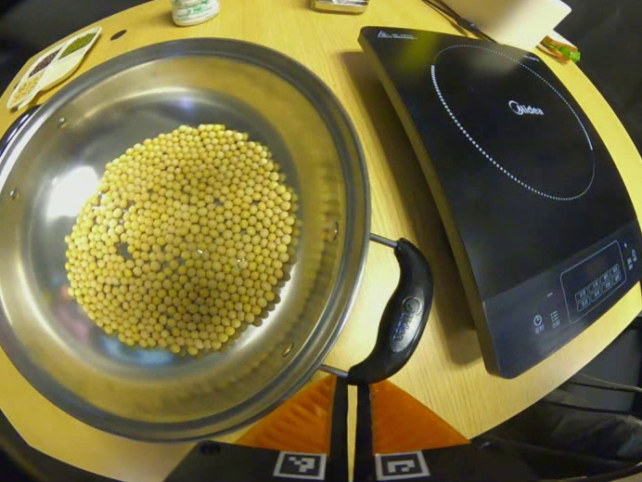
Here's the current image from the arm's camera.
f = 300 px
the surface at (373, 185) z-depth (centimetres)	22.8
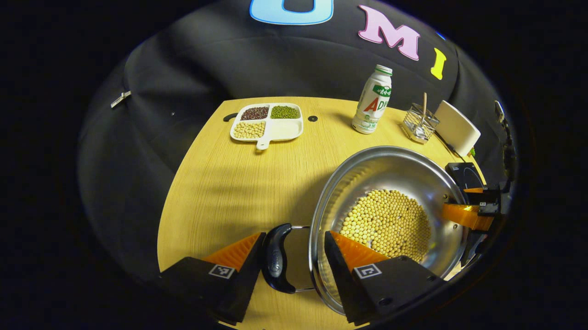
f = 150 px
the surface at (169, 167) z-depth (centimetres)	45.9
